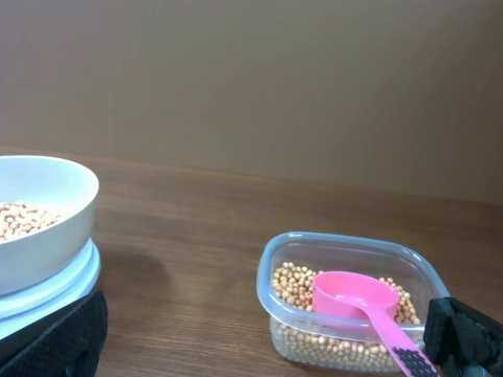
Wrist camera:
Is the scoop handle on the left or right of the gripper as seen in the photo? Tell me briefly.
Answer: Right, no doubt.
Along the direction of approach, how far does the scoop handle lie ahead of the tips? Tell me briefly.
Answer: Something like 6.9 centimetres.
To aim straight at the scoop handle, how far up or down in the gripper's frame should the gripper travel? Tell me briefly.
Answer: Target offset 10.7 centimetres down.
